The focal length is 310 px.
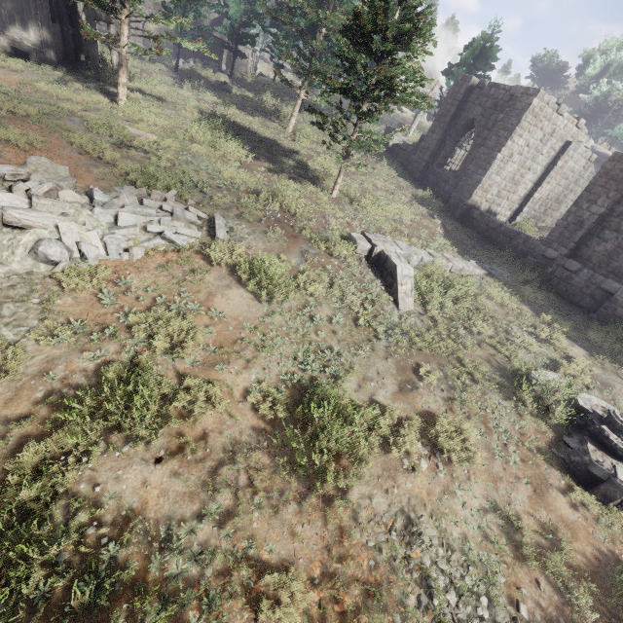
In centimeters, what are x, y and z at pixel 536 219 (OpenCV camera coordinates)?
(1613, -658, 2230)

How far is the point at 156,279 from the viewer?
7090 mm

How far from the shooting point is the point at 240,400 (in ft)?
19.2

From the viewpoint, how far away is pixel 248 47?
48969 mm

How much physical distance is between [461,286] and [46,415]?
39.8 feet

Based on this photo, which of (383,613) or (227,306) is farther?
(227,306)

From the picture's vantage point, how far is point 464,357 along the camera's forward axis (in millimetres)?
8867

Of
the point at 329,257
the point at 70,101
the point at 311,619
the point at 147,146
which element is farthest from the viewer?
the point at 70,101

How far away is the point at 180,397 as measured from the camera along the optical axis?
5.35 meters

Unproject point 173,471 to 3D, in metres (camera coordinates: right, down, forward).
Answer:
(-2.08, 2.42, 4.71)

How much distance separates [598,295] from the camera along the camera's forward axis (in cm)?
1334

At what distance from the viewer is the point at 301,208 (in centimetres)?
1170

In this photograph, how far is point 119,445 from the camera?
4.65 metres

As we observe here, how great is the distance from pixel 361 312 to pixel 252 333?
3.39 meters

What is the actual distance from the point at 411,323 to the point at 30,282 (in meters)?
9.38

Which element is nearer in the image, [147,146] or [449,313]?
[449,313]

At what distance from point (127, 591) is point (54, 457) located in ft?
6.45

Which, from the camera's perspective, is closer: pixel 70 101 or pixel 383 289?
pixel 383 289

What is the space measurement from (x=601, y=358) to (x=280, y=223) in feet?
39.1

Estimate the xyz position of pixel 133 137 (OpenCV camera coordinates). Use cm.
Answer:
(-687, -672, 1205)

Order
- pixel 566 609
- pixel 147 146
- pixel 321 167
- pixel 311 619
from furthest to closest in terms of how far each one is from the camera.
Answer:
pixel 321 167 → pixel 147 146 → pixel 566 609 → pixel 311 619

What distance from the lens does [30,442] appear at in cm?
407

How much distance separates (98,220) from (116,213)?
0.44 meters
